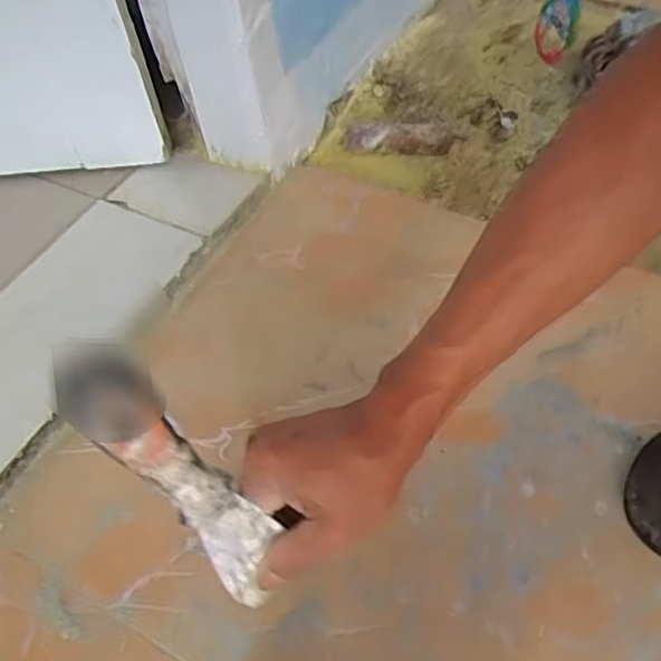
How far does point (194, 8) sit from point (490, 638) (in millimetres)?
488

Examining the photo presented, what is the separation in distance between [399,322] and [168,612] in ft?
0.845

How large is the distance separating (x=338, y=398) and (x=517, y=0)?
1.998 feet

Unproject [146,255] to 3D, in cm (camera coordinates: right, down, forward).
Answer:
(-15.5, -6.3, 54.4)

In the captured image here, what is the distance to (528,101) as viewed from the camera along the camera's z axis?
2.267ft

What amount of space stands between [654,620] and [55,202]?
56.6 centimetres

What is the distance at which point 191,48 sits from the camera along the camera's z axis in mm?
527

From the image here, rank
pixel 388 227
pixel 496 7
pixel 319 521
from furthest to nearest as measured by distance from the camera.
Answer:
pixel 496 7, pixel 388 227, pixel 319 521

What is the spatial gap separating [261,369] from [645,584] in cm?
28.5

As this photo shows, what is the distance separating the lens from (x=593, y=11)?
721 millimetres

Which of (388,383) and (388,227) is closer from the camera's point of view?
(388,383)

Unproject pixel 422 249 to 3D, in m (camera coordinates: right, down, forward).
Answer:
(0.078, -0.069, 0.550)

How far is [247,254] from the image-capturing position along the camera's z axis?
1.788ft

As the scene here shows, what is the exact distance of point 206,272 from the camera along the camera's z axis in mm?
532

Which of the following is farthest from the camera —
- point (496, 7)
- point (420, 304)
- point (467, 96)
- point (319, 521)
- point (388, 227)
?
point (496, 7)

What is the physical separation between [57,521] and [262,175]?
0.330 m

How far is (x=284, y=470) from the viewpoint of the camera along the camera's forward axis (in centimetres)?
33.8

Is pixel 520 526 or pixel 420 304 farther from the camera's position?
pixel 420 304

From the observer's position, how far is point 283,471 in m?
0.338

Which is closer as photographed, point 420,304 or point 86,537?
point 86,537

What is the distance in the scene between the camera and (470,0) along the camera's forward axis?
80.4 cm

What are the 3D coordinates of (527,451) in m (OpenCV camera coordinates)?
(0.130, 0.080, 0.426)

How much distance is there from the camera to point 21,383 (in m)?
0.476
